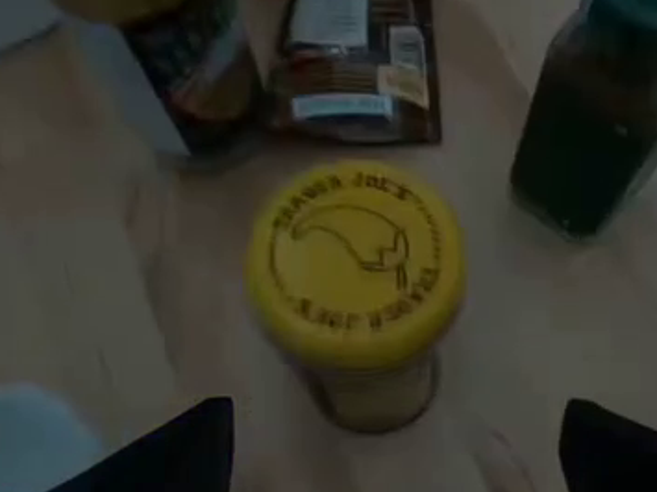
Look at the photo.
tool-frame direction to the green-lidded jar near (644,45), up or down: up
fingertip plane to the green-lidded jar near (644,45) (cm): 7.2
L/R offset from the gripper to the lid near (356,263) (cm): left 0.9
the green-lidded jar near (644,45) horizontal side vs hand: right
